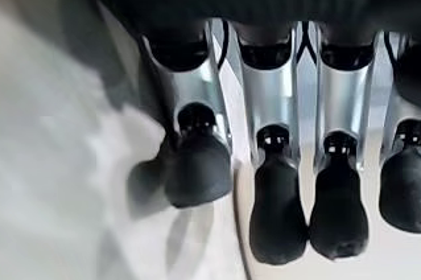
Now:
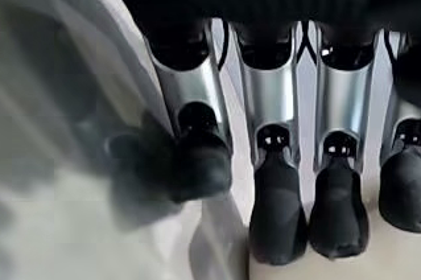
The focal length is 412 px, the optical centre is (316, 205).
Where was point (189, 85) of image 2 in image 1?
on the gripper
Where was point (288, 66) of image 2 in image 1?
on the gripper
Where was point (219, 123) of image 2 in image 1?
on the gripper
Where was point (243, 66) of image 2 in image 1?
on the gripper
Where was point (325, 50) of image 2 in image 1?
on the gripper
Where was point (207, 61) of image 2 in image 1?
on the gripper
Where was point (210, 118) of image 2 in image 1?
on the gripper
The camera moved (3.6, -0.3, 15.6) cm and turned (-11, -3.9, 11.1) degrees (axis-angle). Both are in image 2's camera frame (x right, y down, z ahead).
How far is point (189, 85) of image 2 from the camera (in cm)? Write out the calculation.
In image 1: it moves with the camera, so can't triangulate
Depth by eye: about 10.6 cm
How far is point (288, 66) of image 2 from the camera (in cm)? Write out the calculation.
In image 1: it moves with the camera, so can't triangulate
Depth by eye: about 12.1 cm
